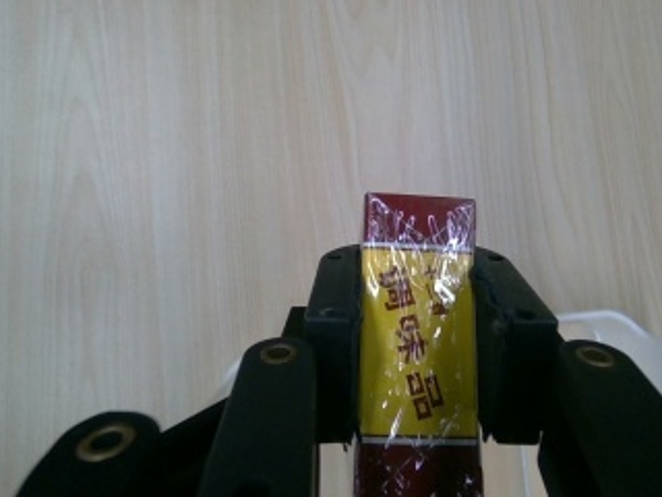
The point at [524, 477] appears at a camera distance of 26.7 cm.
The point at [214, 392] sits 26.0 cm from the camera.
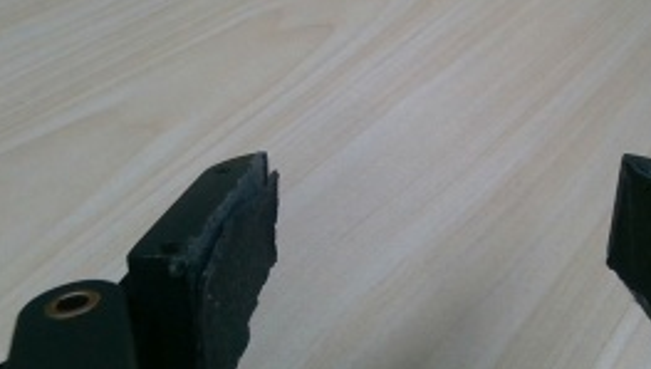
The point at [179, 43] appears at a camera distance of 21.9 cm.
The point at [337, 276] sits 16.6 cm from the camera.
